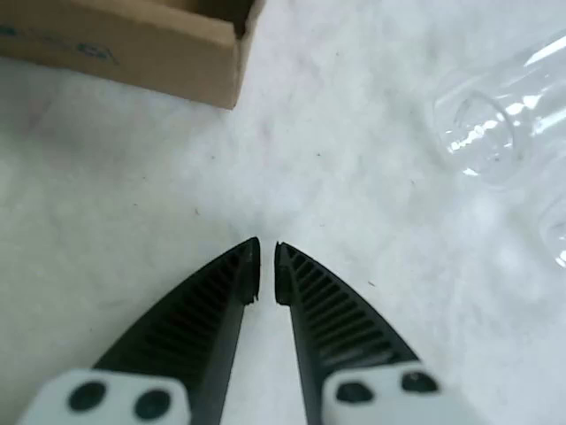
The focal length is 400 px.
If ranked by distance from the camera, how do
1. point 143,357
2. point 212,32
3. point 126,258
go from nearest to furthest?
point 143,357 < point 212,32 < point 126,258

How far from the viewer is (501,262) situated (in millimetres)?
192

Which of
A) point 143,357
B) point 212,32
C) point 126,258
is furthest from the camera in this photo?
point 126,258

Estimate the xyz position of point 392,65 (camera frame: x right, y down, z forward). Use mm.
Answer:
(54, -68, 194)

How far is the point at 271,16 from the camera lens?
0.622ft

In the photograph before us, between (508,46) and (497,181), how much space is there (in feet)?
0.222

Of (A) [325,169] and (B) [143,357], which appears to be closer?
(B) [143,357]

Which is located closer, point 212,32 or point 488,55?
point 212,32

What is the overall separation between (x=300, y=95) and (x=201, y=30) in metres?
0.073

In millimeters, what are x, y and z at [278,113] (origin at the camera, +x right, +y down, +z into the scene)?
(-1, -43, 186)

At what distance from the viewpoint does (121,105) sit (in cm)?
17.9

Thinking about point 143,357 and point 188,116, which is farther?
point 188,116

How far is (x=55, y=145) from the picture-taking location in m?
0.175

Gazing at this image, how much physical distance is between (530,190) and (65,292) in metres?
0.220

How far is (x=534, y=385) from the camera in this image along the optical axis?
0.619 ft

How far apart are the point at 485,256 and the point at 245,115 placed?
0.131 meters

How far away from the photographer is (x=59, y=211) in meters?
0.172

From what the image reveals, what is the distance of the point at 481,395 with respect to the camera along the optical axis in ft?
0.608

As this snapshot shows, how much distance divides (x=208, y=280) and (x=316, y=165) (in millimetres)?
87

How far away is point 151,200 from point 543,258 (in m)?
0.186

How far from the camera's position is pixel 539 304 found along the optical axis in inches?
7.56

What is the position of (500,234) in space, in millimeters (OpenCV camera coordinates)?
(106, 13, 193)

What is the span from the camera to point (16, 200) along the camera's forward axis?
0.562 feet
